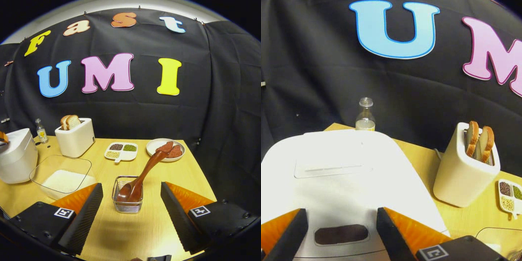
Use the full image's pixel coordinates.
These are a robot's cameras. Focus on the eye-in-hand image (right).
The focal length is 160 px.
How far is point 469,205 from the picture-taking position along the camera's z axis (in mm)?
371

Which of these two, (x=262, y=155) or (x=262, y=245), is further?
(x=262, y=155)

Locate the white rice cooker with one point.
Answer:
[335, 172]

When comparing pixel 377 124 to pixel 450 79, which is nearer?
pixel 450 79

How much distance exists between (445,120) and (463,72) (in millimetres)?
215

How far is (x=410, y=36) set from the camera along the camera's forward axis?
458 millimetres

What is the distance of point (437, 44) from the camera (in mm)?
454

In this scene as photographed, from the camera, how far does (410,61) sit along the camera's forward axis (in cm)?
50.6

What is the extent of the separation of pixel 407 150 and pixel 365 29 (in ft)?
1.714

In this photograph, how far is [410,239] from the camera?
3.60 inches

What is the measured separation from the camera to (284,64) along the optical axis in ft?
1.786

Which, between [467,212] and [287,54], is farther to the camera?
[287,54]

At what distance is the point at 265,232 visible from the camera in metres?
0.064

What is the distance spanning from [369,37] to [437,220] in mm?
605

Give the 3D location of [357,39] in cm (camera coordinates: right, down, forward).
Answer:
(-9.3, -38.7, 49.5)

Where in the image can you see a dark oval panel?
(341, 235)

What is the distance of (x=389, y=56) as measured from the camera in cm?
50.7

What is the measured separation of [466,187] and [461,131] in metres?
0.163

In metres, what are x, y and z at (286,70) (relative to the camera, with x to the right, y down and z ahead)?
(-0.450, -0.332, 0.561)
